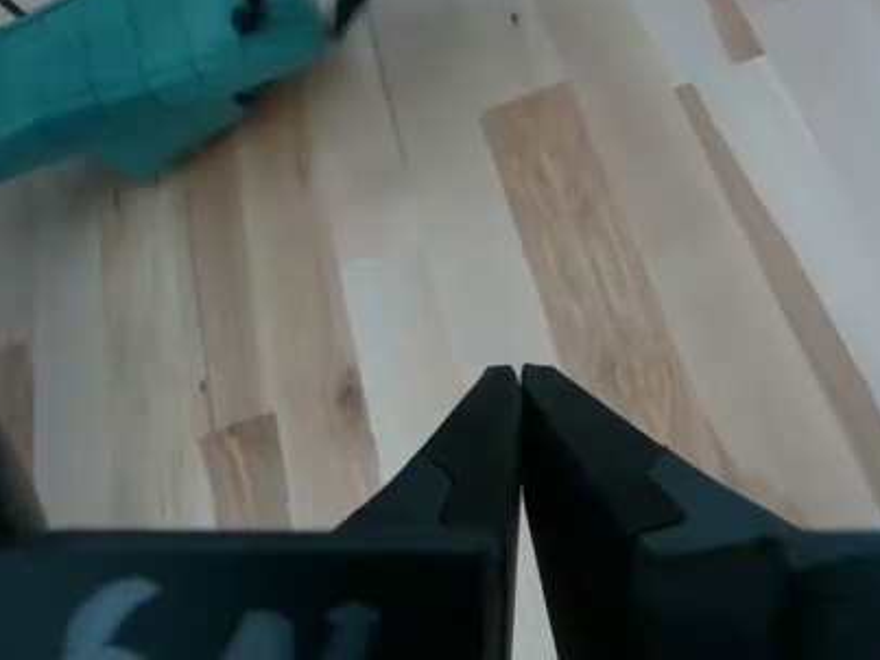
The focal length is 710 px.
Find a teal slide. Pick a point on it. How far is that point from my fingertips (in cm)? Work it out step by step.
Where the fingertips would meet: at (522, 397), depth: about 11.0 cm
Teal slide: at (110, 81), depth: about 34.3 cm
Ahead = object depth - fingertip depth = 34.3 - 11.0 = 23.3 cm
Right of the fingertips: about -17.9 cm
Down from the fingertips: about -11.3 cm
Distance = sqrt(ahead^2 + right^2 + down^2) = sqrt(23.3^2 + (-17.9)^2 + (-11.3)^2) = 31.5 cm
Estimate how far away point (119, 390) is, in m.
0.351
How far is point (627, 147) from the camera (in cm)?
32.7
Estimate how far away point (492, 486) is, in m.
0.066
